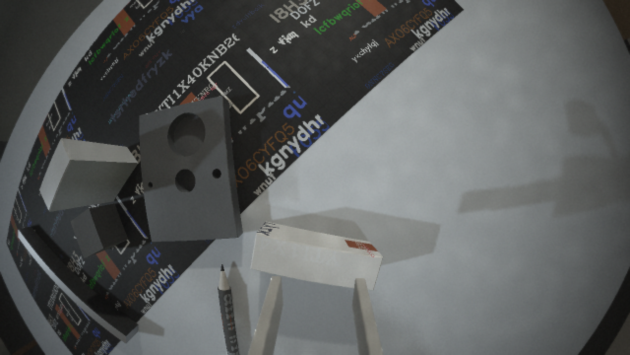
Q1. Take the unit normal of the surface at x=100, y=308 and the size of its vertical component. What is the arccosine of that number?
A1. 89 degrees

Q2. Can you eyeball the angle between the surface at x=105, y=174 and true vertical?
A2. 0 degrees

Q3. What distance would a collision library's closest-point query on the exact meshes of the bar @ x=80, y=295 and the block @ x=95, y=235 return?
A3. 6.7 centimeters

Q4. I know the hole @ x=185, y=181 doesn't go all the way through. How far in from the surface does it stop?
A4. 1.2 centimeters

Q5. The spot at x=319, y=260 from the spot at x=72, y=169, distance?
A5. 17.1 centimeters

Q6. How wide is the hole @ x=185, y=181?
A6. 1.8 centimeters

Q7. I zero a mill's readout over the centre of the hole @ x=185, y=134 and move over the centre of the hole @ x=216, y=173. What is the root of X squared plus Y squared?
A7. 3.9 centimeters

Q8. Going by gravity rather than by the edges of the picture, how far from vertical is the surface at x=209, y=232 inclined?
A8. 90 degrees

